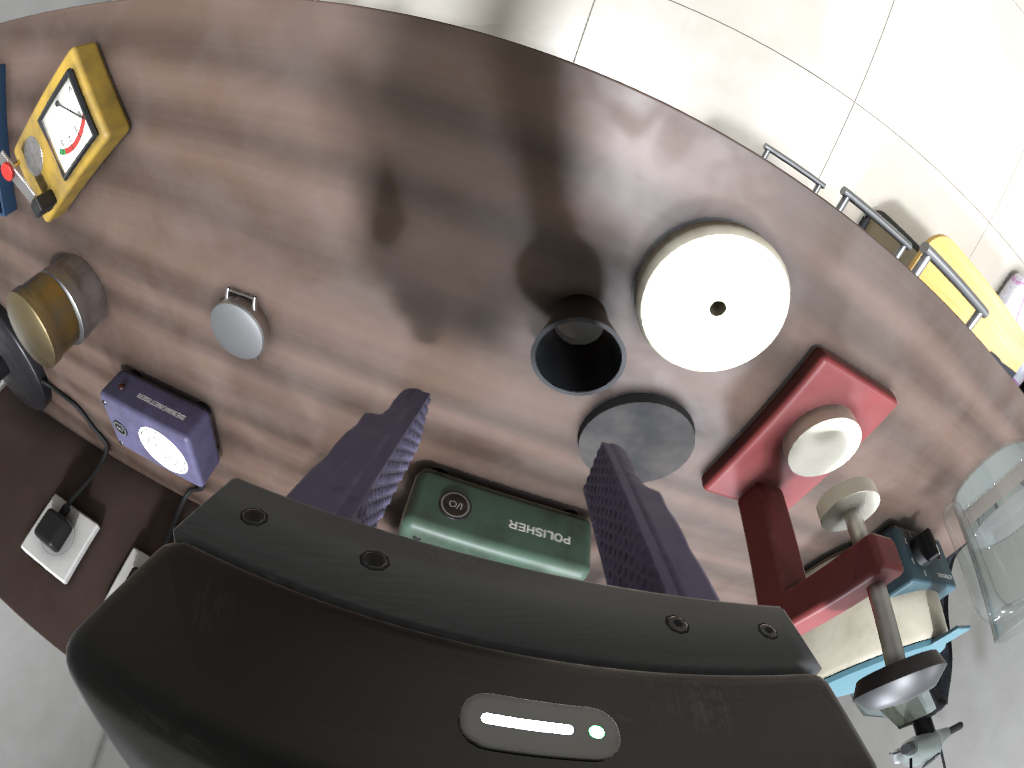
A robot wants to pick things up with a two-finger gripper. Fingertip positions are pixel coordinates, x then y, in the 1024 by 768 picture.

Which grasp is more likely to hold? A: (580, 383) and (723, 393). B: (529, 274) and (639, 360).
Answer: B

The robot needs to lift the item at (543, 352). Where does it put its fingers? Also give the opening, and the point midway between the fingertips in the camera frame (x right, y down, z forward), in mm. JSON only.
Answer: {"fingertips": [[513, 325], [644, 328]], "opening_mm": 63, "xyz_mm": [32, -27, 216]}

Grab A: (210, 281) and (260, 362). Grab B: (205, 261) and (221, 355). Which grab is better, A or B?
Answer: A

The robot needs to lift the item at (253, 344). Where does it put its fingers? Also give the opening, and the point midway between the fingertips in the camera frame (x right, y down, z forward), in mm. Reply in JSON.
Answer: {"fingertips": [[209, 283], [277, 358]], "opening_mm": 65, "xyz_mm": [-166, -39, 248]}

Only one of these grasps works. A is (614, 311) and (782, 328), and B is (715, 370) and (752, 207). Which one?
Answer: B

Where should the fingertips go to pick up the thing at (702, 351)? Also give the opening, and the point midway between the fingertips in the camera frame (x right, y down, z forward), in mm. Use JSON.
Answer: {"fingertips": [[676, 369], [687, 202]], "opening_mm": 90, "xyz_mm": [80, -42, 202]}

